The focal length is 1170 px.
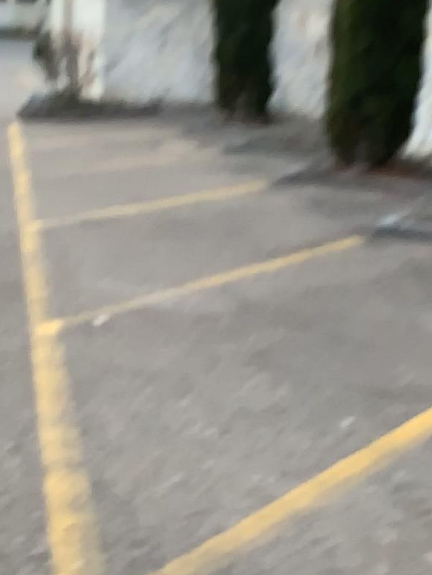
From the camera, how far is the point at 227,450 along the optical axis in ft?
14.3

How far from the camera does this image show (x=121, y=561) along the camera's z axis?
345cm

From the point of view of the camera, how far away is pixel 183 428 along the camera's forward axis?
4.56 metres

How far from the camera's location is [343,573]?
135 inches
